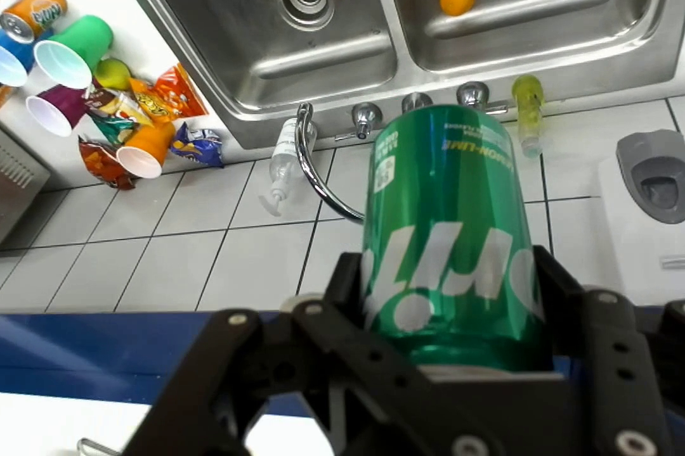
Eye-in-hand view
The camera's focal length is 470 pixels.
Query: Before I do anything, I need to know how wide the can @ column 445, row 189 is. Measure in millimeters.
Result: ~52 millimeters
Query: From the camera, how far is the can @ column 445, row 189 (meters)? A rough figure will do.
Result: ~0.14 meters
